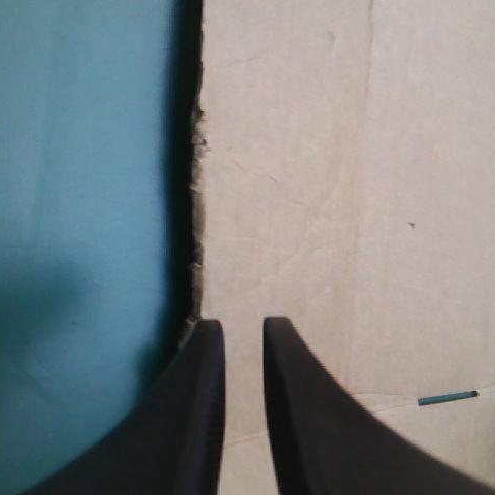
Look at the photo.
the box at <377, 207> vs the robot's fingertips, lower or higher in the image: Higher.
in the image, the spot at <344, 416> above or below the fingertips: Below.
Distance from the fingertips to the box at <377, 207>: 6.1 inches.
